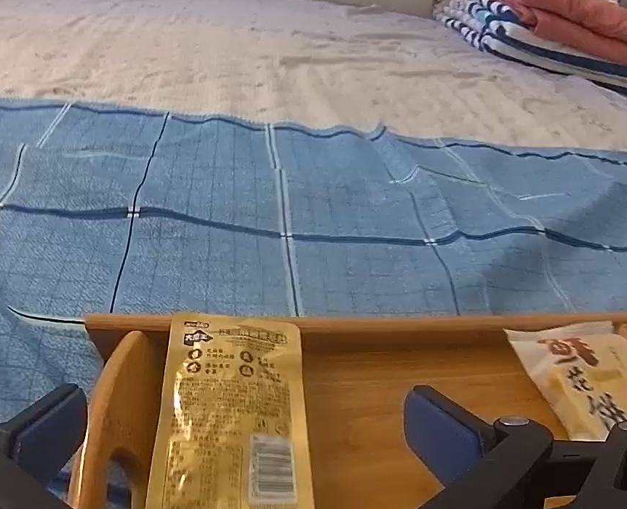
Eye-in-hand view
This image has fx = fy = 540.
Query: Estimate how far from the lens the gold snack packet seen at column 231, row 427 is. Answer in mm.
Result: Approx. 222 millimeters
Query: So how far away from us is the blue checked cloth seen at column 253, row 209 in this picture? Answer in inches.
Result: Approx. 16 inches
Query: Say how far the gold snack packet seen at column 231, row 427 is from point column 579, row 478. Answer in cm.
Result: Approx. 16 centimeters
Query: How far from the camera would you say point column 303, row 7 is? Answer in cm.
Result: Approx. 117 centimeters
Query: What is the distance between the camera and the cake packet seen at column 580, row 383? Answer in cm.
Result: Approx. 27 centimeters
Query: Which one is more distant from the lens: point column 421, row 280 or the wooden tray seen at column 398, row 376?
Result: Point column 421, row 280
